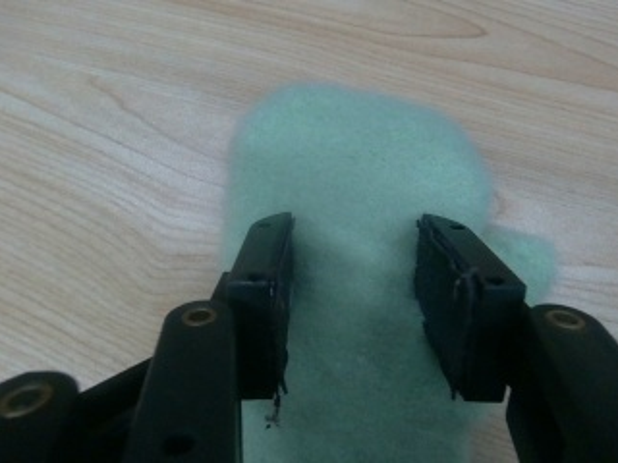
Of the spot at pixel <543, 137> and the spot at pixel <371, 238>, which lies nearer to the camera?
the spot at pixel <371, 238>
What distance separates the spot at pixel <197, 107> from the camera?
13.7 cm
Let me check the distance from the spot at pixel <91, 272> to the spot at pixel <491, 369>.
10.6 cm
